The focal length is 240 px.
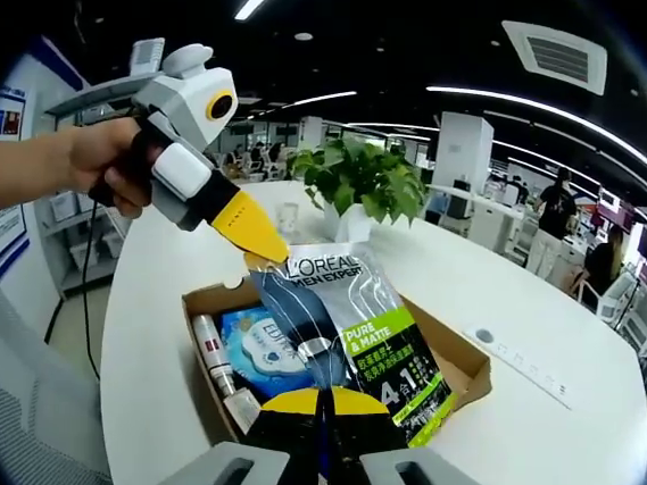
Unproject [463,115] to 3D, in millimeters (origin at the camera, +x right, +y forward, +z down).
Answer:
(3066, 4176, -2971)

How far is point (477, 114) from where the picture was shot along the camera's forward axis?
414.9cm

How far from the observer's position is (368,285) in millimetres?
162

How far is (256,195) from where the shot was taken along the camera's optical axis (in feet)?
4.068

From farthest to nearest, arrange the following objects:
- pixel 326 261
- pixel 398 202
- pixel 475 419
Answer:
pixel 398 202 → pixel 475 419 → pixel 326 261

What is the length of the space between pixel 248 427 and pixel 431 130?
6.607m

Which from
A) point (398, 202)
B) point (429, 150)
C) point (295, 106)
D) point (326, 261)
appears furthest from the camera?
point (295, 106)

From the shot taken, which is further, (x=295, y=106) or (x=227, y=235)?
(x=295, y=106)

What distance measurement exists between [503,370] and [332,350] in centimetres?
36.0

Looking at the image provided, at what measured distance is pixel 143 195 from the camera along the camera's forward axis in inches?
5.36

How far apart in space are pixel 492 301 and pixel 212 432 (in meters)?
0.609

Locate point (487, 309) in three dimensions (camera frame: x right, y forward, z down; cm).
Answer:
(36.8, 43.3, 13.8)

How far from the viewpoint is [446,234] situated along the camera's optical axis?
3.004 ft

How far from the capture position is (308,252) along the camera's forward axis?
0.505ft

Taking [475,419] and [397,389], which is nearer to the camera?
[397,389]

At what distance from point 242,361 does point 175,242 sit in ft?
1.770

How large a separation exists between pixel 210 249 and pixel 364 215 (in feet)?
1.408

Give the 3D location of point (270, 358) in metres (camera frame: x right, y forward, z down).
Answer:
(-0.063, 0.253, 0.134)

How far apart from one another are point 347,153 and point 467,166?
5142 millimetres

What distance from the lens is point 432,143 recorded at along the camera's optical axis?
17.433 ft

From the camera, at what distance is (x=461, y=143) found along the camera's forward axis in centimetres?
439.0

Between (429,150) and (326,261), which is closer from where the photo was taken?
(326,261)

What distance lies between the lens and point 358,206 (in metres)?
0.632
